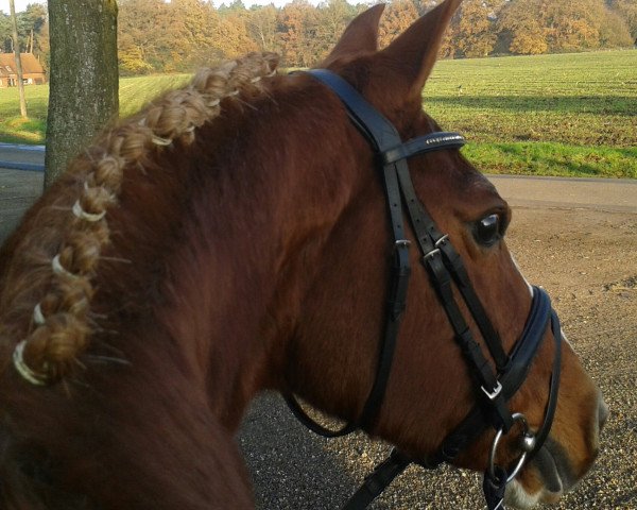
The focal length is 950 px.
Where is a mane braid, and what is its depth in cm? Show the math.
Position in the image: (102, 193)
Endpoints: (16, 369), (252, 53)
Apparent span = sqrt((252 - 16)**2 + (369 - 53)**2) = 394 px
Real span ~ 48.9 cm
Depth = focal length * real span / apparent span = 950 * 48.9 / 394 = 117.9 cm
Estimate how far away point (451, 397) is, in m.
1.58
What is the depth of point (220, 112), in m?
1.32
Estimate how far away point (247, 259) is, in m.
1.29
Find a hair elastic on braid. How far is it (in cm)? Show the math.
Position in the image: (26, 368)
Endpoints: (15, 349), (38, 385)
Apparent span = sqrt((38 - 15)**2 + (385 - 349)**2) = 43 px
Real span ~ 4.9 cm
Depth = focal length * real span / apparent span = 950 * 4.9 / 43 = 108.3 cm
